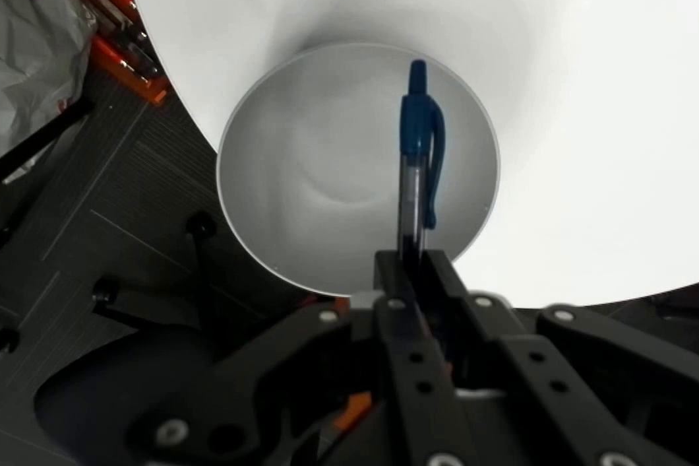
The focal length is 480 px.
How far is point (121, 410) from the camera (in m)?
1.064
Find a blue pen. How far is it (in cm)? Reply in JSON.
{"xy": [421, 118], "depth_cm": 16.5}
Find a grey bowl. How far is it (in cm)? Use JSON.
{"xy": [310, 143], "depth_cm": 34.7}
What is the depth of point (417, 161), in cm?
16.6
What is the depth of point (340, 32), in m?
0.314
